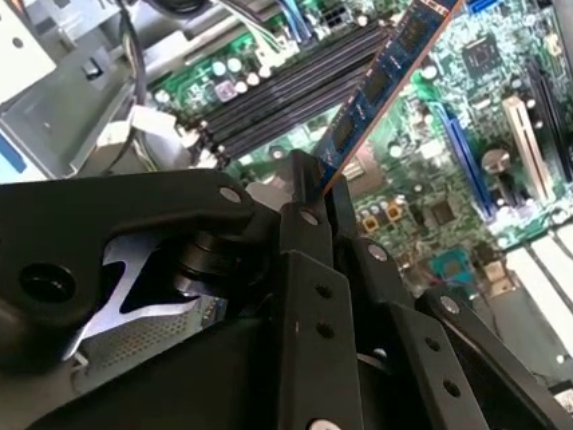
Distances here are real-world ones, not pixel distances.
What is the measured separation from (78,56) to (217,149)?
0.351ft

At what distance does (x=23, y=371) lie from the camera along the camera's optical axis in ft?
0.23

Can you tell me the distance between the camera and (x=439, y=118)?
349 millimetres

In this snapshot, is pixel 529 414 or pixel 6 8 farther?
pixel 6 8

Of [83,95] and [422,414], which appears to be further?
[83,95]

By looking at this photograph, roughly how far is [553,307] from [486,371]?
29.7 cm

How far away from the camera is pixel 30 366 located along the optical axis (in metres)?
0.07

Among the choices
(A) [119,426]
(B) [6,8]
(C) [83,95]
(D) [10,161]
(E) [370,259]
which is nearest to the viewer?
(A) [119,426]

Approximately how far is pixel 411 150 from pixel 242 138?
11.7 centimetres

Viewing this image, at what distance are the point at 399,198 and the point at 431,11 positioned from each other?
0.882 feet

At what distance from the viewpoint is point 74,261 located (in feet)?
0.25

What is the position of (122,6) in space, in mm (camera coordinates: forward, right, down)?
(271, -85, -108)

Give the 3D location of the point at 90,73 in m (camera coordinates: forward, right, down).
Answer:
(0.330, -0.123, -0.089)

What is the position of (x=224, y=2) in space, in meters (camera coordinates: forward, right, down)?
(0.258, -0.031, -0.105)

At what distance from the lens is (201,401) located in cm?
6.9

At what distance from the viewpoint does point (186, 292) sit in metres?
0.11

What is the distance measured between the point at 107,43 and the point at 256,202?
0.25 m

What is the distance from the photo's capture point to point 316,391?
70 mm

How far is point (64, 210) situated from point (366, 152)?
300 millimetres

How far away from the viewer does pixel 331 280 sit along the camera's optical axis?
0.312 feet

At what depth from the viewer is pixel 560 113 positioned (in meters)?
0.36

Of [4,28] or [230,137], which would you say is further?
[230,137]

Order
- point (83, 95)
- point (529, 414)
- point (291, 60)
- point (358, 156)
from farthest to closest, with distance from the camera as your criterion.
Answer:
point (358, 156), point (291, 60), point (83, 95), point (529, 414)
